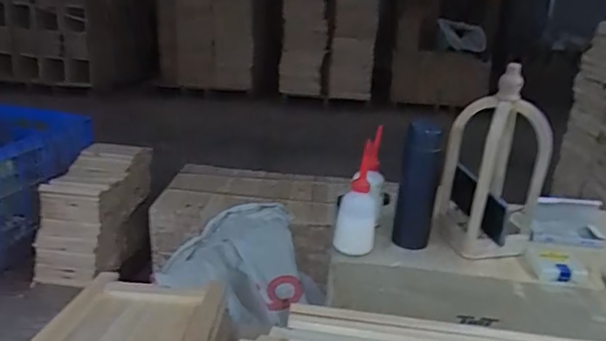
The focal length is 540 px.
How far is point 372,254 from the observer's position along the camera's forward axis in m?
0.882

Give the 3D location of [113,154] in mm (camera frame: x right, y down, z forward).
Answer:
(-722, -61, 2041)

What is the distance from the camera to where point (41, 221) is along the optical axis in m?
1.781

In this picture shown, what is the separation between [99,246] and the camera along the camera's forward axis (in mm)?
1772

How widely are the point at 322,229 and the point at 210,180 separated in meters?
0.589

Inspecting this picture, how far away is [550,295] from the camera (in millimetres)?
802

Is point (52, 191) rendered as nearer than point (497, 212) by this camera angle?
No

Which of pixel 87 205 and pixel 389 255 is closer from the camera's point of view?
pixel 389 255

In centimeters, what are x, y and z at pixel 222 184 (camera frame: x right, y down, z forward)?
(-30.4, 5.1, 201.9)

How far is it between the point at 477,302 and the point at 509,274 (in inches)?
4.06

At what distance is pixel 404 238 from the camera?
3.092 ft

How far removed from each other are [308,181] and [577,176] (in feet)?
3.066

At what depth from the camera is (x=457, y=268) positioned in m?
0.839

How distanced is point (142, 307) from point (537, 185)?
2.149 feet

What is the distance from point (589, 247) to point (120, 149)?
1.652 metres

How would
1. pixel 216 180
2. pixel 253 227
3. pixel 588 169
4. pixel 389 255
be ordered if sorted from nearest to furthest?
pixel 389 255, pixel 253 227, pixel 588 169, pixel 216 180

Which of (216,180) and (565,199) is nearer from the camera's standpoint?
(565,199)

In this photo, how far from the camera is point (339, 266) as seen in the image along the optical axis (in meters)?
0.844

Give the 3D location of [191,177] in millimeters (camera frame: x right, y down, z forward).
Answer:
(-423, 28, 2041)

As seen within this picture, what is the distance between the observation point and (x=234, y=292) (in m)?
1.207

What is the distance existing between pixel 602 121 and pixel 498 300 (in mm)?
1149

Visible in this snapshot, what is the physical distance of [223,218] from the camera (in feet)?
4.654

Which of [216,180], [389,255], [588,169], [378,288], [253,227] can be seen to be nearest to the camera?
[378,288]
